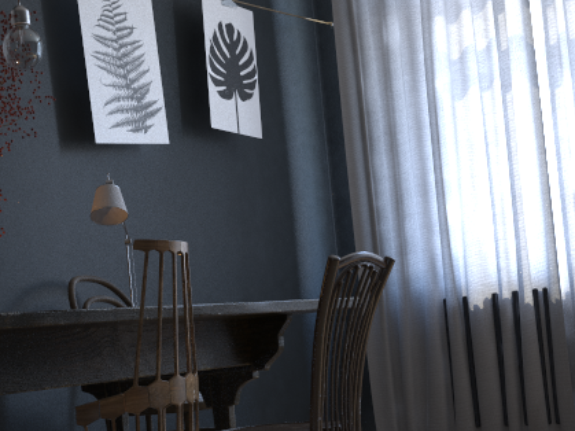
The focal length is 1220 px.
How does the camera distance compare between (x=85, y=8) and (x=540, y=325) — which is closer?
(x=85, y=8)

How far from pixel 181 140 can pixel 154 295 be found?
0.70m

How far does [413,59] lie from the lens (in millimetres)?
5776

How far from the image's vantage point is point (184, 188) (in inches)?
198

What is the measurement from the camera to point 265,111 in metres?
5.69

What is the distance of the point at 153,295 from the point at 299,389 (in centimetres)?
117

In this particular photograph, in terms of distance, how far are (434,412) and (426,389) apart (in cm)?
13

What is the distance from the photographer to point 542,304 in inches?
214

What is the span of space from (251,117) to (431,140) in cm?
88

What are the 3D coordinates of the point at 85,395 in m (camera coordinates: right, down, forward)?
(-0.72, 0.65, 4.30)

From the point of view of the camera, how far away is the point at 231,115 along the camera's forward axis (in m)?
5.22

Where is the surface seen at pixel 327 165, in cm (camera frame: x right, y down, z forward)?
(19, -24, 615)

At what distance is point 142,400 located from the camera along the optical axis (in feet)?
7.71

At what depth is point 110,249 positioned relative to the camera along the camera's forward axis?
4548mm

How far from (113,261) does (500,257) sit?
186cm

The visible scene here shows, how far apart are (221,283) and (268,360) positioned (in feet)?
5.90

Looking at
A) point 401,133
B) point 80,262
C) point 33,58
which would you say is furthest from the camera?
point 401,133

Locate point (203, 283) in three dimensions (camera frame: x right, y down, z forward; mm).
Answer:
(-349, 282, 5058)

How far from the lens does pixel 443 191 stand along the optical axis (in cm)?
565

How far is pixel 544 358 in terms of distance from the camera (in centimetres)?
542

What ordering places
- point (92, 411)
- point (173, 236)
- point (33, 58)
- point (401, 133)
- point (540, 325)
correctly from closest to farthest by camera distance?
1. point (92, 411)
2. point (33, 58)
3. point (173, 236)
4. point (540, 325)
5. point (401, 133)

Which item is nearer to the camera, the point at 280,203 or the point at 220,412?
the point at 220,412
